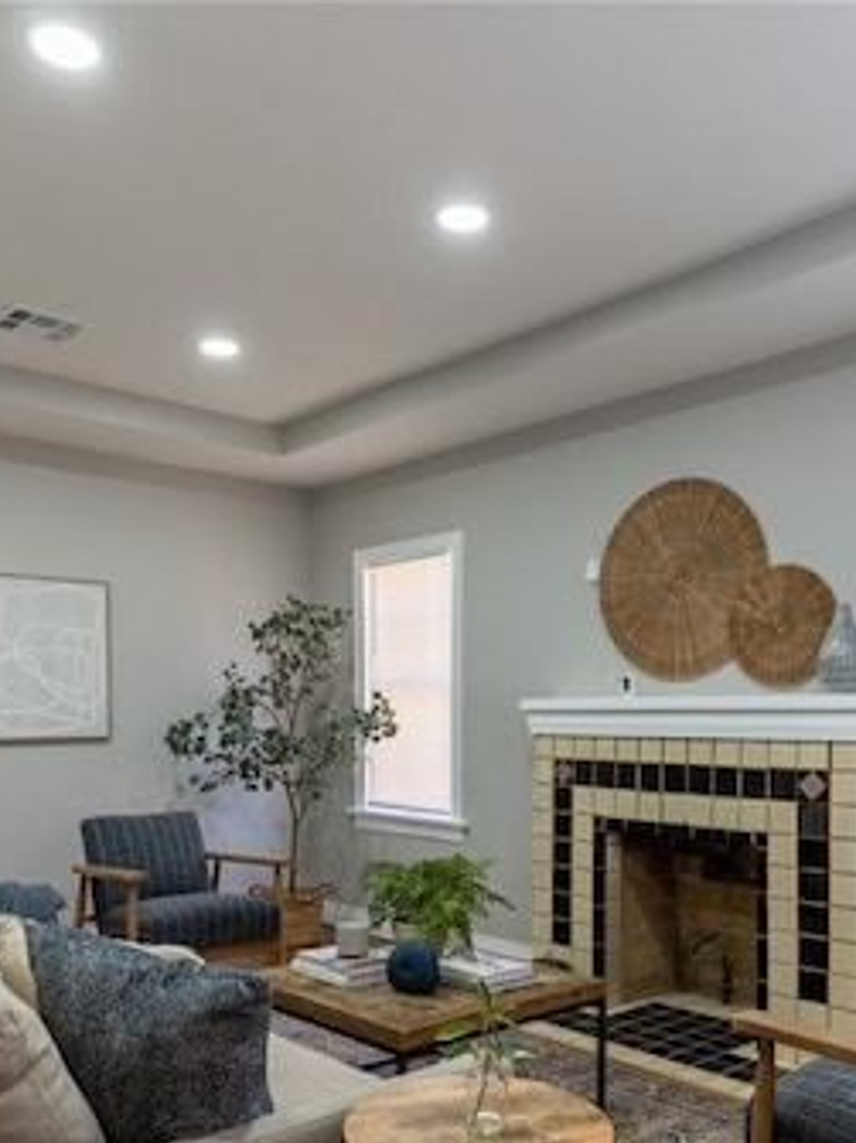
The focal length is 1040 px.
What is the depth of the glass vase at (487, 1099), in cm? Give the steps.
Edges: (492, 1049), (485, 1138)
True span: about 14.9 cm
Apparent span = sqrt((492 - 485)^2 + (1138 - 1049)^2) = 89 px
Distance = focal length * true span / apparent span = 1040 * 14.9 / 89 = 174.1 cm
